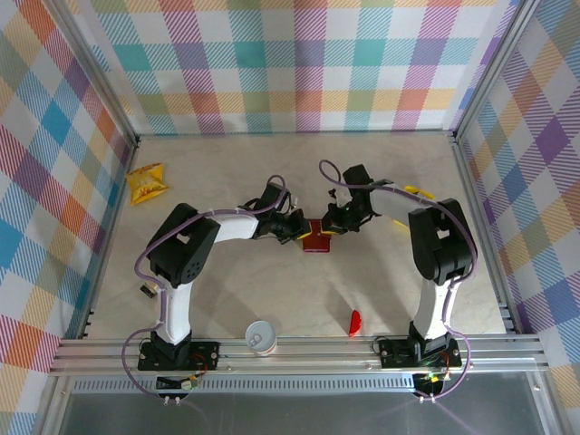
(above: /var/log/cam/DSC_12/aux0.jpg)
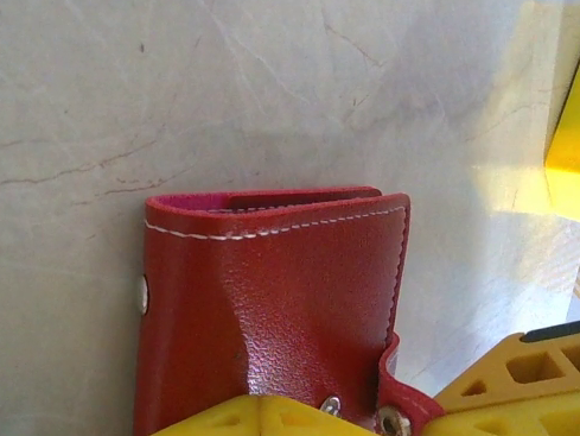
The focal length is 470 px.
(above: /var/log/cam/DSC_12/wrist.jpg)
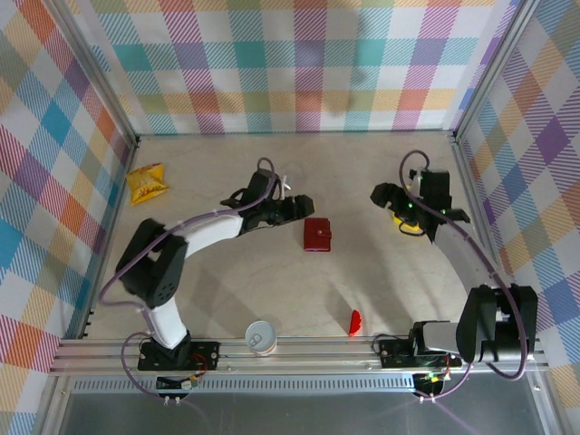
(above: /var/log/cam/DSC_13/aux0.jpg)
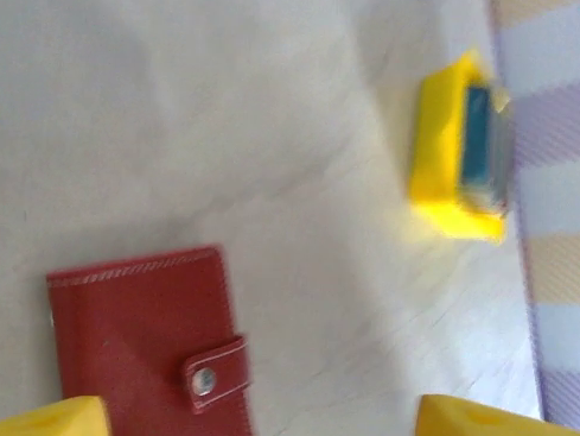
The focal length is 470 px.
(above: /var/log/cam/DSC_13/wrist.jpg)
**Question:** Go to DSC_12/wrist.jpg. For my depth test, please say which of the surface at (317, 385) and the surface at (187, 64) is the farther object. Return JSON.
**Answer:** {"value": "surface at (317, 385)"}

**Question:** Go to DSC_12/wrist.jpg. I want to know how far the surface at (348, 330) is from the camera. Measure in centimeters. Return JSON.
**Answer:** {"value_cm": 10.9}

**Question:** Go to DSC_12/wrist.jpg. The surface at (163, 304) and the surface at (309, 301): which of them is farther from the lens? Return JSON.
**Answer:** {"value": "surface at (309, 301)"}

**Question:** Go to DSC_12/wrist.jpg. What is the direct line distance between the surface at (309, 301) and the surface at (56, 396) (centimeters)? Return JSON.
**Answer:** {"value_cm": 4.9}

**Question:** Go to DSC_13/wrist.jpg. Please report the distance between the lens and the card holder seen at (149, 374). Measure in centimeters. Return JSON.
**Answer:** {"value_cm": 16.7}

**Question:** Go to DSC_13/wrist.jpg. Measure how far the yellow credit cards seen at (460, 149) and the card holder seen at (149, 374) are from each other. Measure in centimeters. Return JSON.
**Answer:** {"value_cm": 28.1}

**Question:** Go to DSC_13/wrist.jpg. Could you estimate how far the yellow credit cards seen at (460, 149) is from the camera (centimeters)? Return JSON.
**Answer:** {"value_cm": 35.7}

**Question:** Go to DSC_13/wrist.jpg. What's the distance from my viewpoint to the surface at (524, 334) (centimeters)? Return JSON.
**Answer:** {"value_cm": 53.2}

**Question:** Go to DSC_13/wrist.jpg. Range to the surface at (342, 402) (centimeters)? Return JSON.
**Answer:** {"value_cm": 27.8}

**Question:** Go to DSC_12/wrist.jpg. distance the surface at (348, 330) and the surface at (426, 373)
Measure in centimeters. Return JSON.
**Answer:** {"value_cm": 11.7}

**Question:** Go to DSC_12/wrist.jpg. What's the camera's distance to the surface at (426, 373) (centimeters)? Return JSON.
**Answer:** {"value_cm": 20.7}

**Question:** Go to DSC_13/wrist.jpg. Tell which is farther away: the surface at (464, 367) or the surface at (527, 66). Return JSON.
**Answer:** {"value": "surface at (527, 66)"}

